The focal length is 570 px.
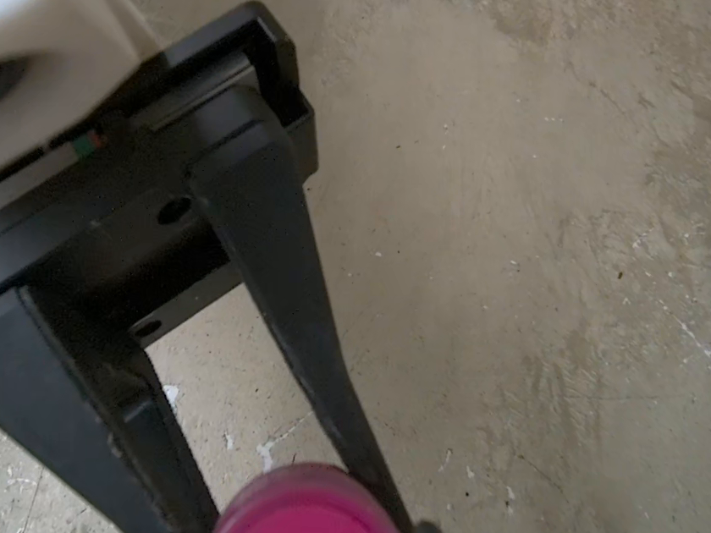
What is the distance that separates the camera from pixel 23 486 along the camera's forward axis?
0.27m

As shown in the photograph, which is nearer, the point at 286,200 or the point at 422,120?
the point at 286,200

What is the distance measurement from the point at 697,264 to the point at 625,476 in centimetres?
12.6

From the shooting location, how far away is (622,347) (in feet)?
1.06

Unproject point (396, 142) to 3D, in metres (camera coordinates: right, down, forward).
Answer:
(0.024, -0.074, 0.360)

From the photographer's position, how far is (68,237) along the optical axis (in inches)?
4.02

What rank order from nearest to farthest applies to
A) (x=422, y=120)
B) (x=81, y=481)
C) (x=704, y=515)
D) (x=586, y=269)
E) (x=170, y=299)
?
(x=81, y=481), (x=170, y=299), (x=704, y=515), (x=586, y=269), (x=422, y=120)

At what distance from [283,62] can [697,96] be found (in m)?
0.37

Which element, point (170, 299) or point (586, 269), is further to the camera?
point (586, 269)

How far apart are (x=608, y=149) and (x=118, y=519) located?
355 millimetres

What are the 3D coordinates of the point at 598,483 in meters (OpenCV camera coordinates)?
(0.116, 0.097, 0.296)

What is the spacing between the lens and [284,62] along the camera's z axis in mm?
124

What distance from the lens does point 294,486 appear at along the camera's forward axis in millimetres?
87

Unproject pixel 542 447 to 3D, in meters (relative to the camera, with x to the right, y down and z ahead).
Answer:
(0.091, 0.083, 0.299)

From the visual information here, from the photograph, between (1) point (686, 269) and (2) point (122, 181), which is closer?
(2) point (122, 181)

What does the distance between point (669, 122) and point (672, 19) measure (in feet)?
0.29

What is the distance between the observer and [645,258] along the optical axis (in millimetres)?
346

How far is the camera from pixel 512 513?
286mm

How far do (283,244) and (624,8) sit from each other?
16.19 inches

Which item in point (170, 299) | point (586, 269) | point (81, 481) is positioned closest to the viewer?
point (81, 481)

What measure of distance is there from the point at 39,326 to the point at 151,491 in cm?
3.5

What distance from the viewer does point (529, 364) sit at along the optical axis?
0.32 metres

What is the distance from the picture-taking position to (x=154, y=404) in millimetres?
141
